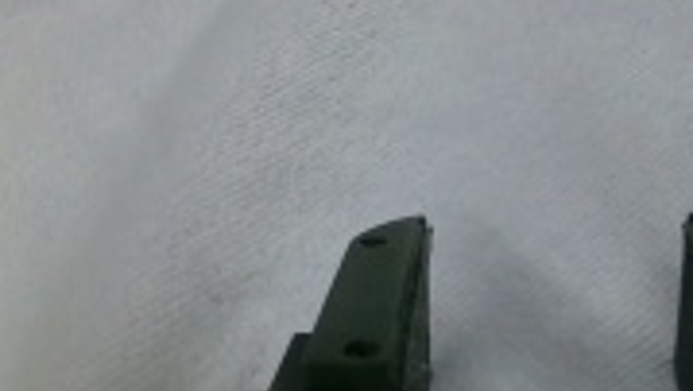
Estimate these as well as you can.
the spot at pixel 532,75 depth estimate ... 160 mm
the spot at pixel 505,377 depth estimate ... 135 mm
distance camera to the spot at pixel 67,323 ... 151 mm
